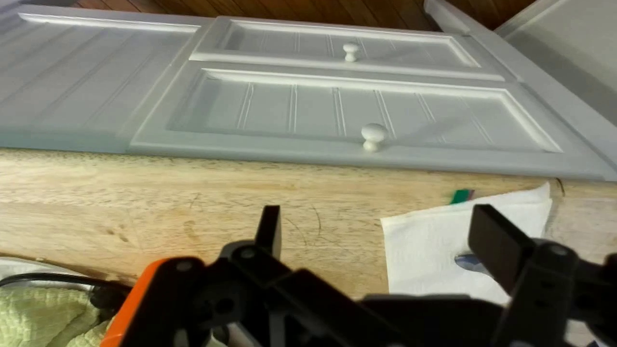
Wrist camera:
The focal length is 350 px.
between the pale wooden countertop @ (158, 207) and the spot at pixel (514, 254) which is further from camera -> My answer is the pale wooden countertop @ (158, 207).
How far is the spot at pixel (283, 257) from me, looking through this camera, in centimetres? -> 37.2 centimetres.
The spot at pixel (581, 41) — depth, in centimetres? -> It's 79.2 centimetres away.
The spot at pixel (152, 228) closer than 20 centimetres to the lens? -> nope
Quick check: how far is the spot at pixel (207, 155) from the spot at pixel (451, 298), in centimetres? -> Straight line: 27.7 centimetres.
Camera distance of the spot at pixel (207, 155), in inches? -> Estimated at 13.1 inches.
